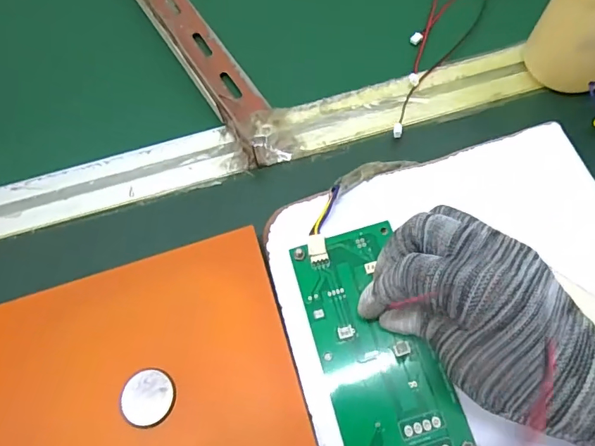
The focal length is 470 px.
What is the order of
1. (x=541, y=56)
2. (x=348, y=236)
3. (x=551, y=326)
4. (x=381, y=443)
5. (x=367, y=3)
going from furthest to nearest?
(x=367, y=3) > (x=541, y=56) > (x=348, y=236) > (x=381, y=443) > (x=551, y=326)

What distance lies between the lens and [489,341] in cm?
20.5

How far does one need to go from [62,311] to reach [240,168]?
145 millimetres

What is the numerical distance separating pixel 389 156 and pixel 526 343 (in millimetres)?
177

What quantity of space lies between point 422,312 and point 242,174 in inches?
6.30

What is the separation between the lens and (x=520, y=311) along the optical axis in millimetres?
196

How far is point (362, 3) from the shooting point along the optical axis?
21.32 inches

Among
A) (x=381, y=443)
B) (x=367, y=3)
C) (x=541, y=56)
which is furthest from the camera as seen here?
(x=367, y=3)

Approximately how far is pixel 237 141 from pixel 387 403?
0.202 meters

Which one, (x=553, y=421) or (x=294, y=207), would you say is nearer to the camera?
(x=553, y=421)

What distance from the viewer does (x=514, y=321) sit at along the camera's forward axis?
0.645 ft

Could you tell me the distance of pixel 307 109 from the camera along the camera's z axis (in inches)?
13.89

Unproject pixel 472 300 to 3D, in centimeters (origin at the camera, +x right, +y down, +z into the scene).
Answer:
(7.7, 3.3, 20.4)

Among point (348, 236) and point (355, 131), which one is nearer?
point (348, 236)

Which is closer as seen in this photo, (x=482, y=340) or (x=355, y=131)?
(x=482, y=340)

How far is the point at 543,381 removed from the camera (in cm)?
19.9

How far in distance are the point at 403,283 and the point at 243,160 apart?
0.532 feet

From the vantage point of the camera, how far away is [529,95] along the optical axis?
34.2cm

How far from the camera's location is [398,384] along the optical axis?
0.258 m

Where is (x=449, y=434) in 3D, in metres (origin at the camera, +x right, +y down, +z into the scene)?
(0.080, 0.109, 0.248)

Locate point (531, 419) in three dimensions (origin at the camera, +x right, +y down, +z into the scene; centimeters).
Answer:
(10.2, 8.5, 20.6)

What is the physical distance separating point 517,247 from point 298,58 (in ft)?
1.343

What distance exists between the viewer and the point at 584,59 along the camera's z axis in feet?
1.009
